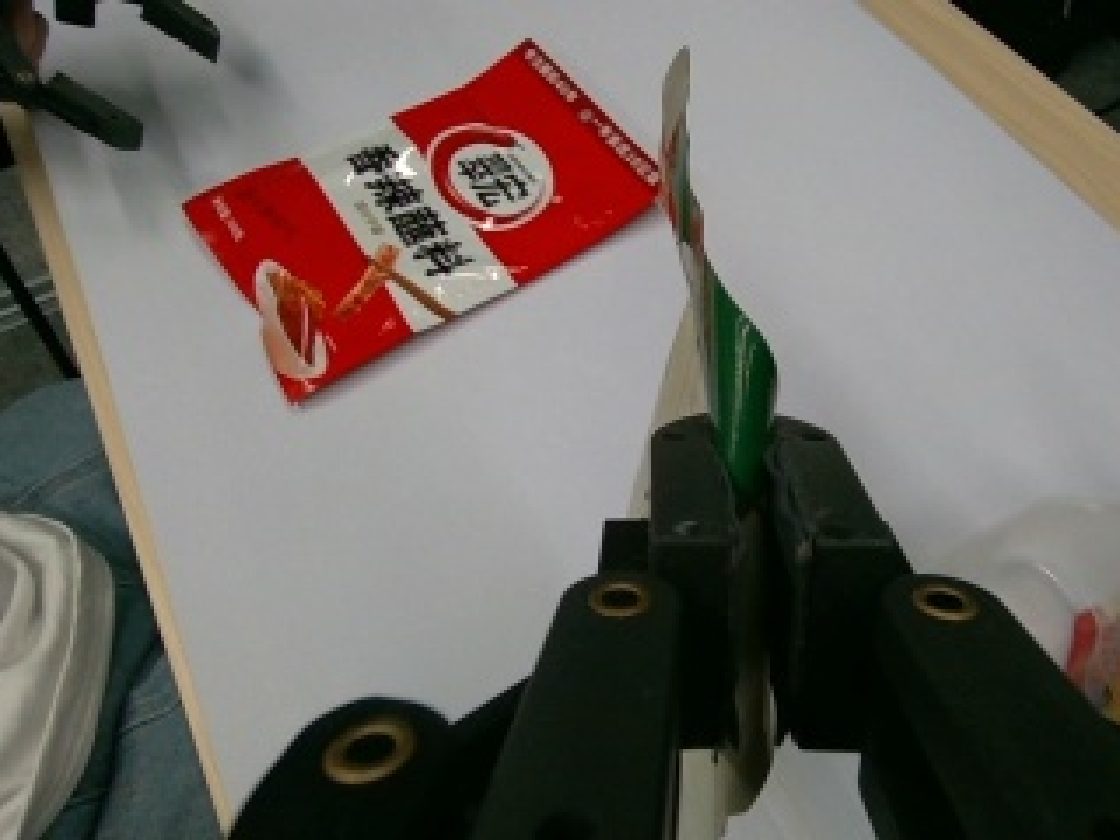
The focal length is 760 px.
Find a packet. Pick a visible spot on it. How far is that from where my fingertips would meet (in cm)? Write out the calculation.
Where the fingertips would meet: pixel (721, 465), depth ≈ 11.2 cm
Packet: pixel (376, 236), depth ≈ 40.1 cm
Forward = object depth - fingertip depth = 40.1 - 11.2 = 28.9 cm
Right of the fingertips ≈ -15.9 cm
Down from the fingertips ≈ -10.4 cm
Distance = sqrt(forward^2 + right^2 + down^2) = sqrt(28.9^2 + (-15.9)^2 + (-10.4)^2) = 34.6 cm
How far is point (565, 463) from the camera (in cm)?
35.2
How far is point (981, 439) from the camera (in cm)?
35.8
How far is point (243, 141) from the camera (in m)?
0.454
